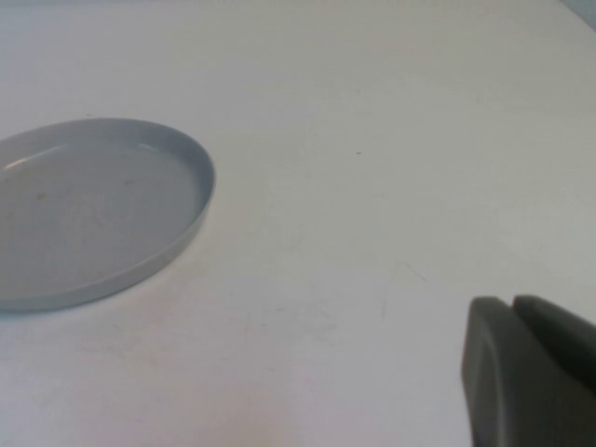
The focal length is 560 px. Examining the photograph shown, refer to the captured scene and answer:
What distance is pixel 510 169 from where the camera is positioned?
1.510 feet

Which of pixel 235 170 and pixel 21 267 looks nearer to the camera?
pixel 21 267

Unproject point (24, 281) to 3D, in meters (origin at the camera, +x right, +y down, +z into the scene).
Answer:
(-0.180, 0.031, 0.378)

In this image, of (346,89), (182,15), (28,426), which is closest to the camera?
(28,426)

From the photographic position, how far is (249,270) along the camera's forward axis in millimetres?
379

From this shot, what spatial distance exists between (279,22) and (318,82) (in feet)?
0.591

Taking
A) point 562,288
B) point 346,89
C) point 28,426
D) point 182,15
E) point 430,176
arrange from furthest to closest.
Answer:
point 182,15 > point 346,89 > point 430,176 > point 562,288 > point 28,426

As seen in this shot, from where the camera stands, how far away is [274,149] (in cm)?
49.7

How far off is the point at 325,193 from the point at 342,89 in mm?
180

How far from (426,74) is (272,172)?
0.778 feet

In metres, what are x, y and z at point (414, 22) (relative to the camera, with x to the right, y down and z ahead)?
(0.148, -0.267, 0.713)

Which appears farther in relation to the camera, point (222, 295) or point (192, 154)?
point (192, 154)

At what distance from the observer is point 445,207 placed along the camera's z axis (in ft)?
1.399

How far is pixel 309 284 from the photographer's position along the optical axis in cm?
36.8

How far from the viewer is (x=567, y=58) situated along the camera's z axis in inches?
24.34

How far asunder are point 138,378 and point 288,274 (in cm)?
11.5

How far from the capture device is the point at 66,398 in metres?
0.307

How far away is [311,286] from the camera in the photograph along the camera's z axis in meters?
0.367

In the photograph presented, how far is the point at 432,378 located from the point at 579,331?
22.2cm

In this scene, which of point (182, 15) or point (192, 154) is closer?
point (192, 154)

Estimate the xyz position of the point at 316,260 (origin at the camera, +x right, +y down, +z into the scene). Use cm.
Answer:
(1.4, 1.7, 38.6)

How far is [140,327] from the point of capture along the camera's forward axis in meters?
0.344

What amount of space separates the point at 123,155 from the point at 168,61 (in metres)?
0.199
